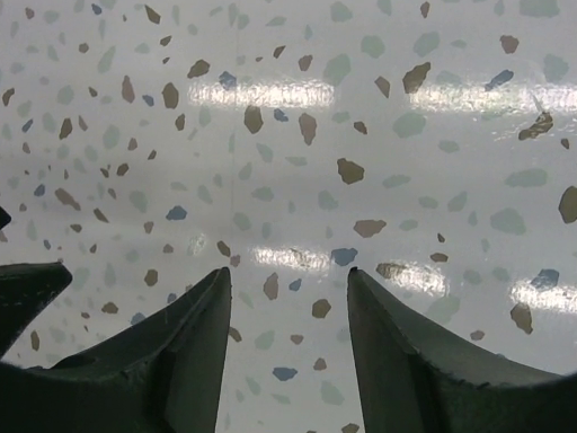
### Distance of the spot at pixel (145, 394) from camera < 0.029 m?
nope

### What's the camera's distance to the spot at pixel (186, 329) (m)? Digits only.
0.09

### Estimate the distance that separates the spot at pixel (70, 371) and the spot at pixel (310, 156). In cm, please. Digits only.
25

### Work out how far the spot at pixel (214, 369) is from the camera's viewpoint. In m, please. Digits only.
0.12

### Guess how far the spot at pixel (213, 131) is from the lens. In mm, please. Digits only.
323

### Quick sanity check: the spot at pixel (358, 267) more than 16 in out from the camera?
nope

